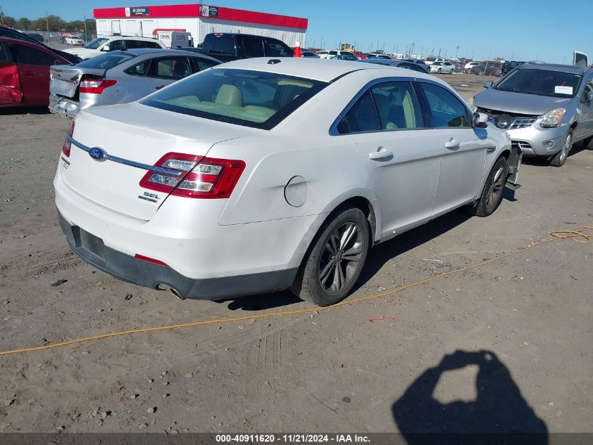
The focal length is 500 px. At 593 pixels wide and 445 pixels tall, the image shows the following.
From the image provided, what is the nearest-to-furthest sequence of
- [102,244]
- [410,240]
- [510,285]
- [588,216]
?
1. [102,244]
2. [510,285]
3. [410,240]
4. [588,216]

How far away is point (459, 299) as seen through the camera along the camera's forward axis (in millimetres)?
4079

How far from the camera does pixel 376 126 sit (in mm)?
3873

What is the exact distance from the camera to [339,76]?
12.3 ft

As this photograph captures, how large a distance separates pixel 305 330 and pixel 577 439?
1.69m

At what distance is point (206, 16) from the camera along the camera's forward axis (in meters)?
48.2

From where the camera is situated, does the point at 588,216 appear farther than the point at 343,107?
Yes

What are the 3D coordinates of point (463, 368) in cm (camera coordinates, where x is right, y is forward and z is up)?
(106, 319, -92)

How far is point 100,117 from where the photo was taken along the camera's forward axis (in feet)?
10.5

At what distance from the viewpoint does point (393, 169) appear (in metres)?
3.91

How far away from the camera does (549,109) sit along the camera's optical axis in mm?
8948

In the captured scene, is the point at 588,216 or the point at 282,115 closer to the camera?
the point at 282,115

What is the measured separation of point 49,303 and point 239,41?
13.3m

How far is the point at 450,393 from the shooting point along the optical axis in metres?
2.94

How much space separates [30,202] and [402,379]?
4.36 meters

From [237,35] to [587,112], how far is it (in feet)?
32.7

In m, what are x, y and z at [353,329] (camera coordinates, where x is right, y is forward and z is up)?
(0.40, 3.52, -0.75)

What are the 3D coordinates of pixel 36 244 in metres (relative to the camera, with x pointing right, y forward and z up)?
(-2.27, 4.39, -0.19)

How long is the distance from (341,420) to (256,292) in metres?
0.92

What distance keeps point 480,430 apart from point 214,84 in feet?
9.82

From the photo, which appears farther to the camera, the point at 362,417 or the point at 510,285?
the point at 510,285

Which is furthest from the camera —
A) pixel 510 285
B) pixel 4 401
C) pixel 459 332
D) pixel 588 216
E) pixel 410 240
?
pixel 588 216

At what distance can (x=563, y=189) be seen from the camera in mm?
8026
